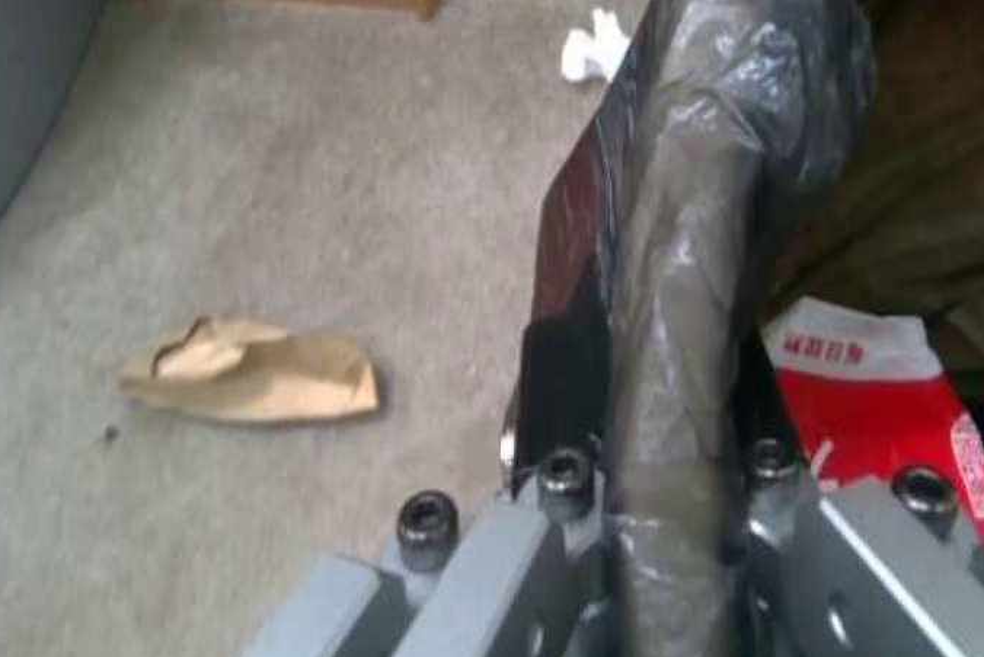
(1) How far away does the brown wrapper sit from the point where this was shot? Roughly is fine.
Solution: 24 inches.
